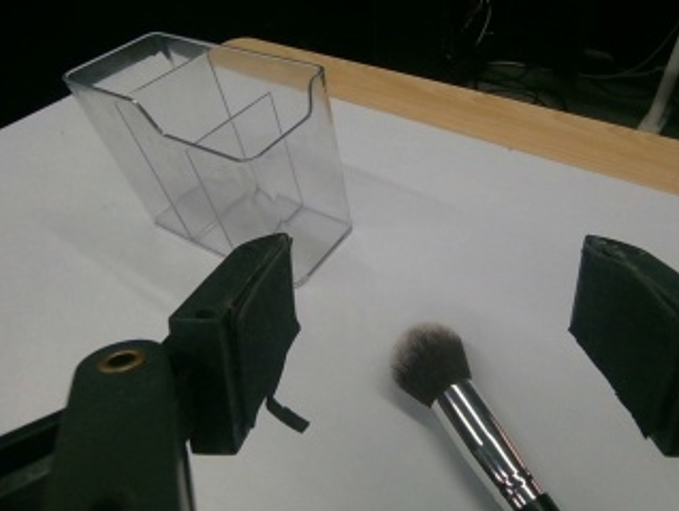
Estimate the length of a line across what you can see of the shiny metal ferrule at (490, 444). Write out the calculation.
Physical span ≈ 1.7 cm
Opposite edges: (468, 459), (505, 434)
Span in pixels = sqrt((505 - 468)^2 + (459 - 434)^2) = 45 px
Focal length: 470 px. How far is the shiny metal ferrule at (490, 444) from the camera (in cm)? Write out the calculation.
Depth = focal length * physical span / span in pixels = 470 * 1.7 / 45 = 17.8 cm
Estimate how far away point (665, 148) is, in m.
0.350
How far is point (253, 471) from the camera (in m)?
0.191
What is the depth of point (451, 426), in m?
0.183
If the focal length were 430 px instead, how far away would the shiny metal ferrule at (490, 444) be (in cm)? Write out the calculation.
Depth = focal length * physical span / span in pixels = 430 * 1.7 / 45 = 16.2 cm
